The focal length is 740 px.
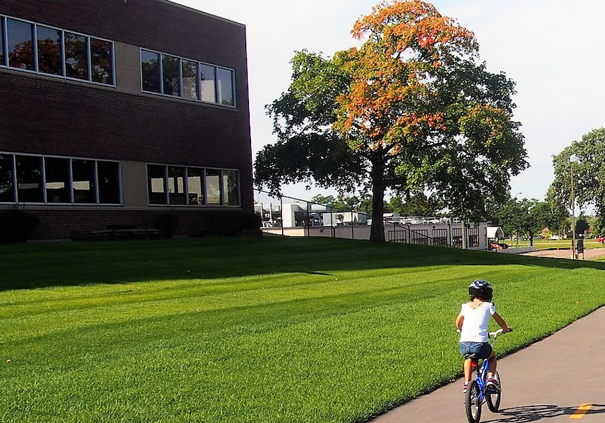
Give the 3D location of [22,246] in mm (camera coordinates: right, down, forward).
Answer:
(-7457, 930, 19844)

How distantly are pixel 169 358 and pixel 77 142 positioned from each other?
662 inches

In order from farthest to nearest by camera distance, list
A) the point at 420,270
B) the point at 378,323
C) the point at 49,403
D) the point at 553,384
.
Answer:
the point at 420,270 → the point at 378,323 → the point at 553,384 → the point at 49,403

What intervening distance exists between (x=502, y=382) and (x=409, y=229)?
36.4 meters

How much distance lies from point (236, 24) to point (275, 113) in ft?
15.5

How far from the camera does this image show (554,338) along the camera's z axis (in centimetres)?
1137

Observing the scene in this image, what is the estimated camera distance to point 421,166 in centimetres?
2805

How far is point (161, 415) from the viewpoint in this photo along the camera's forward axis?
642 centimetres

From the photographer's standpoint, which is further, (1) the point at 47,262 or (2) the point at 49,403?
(1) the point at 47,262

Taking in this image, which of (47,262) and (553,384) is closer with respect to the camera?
(553,384)

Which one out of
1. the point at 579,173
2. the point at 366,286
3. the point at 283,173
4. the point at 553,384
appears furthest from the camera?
the point at 579,173

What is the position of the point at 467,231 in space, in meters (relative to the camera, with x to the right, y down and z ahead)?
(13.07, 1.61, 59.09)

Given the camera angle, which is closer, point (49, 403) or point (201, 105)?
point (49, 403)

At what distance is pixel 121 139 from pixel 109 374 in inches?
738

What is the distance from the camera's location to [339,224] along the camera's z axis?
36875mm

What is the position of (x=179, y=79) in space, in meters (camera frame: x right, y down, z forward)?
(-4.65, -5.02, 28.17)

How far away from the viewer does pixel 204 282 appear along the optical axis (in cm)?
1603

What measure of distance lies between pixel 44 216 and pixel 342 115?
496 inches

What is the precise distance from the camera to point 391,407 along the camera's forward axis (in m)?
7.16

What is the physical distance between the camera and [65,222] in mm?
23344

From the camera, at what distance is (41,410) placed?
6488 millimetres

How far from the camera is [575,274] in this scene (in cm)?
2275

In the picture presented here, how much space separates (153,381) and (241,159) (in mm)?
23925
